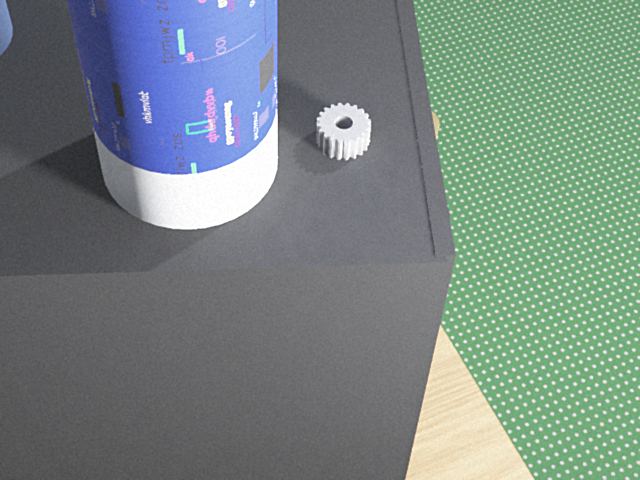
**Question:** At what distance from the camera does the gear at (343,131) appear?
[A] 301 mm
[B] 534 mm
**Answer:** B

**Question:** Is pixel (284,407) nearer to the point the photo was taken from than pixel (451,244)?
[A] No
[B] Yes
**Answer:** A

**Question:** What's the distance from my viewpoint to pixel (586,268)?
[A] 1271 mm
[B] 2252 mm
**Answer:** B

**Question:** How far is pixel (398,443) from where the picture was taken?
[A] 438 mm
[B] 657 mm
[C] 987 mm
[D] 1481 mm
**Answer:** B

